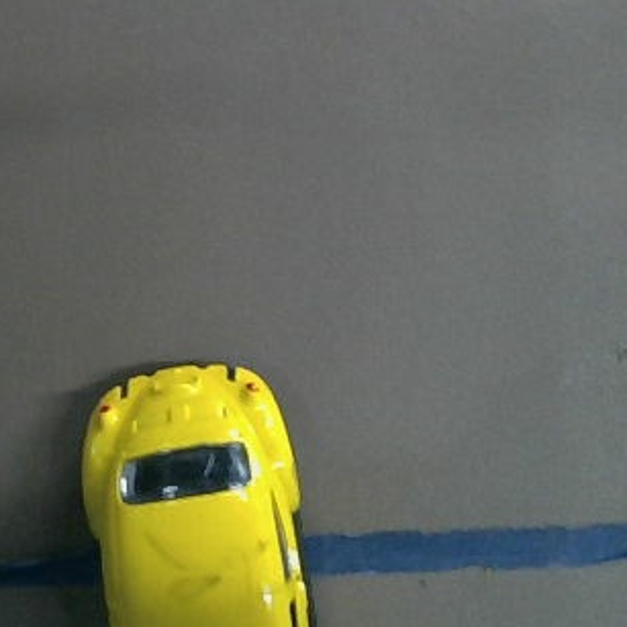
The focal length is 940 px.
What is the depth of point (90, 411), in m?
0.225
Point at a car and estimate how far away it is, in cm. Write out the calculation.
Pixel: (188, 468)
Edges: (106, 603), (304, 574)
Apparent size = sqrt((304 - 106)**2 + (603 - 574)**2) = 200 px
Actual size ~ 4.1 cm
Distance = focal length * actual size / apparent size = 940 * 4.1 / 200 = 19.3 cm
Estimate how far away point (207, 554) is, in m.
0.185
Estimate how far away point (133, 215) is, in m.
0.227
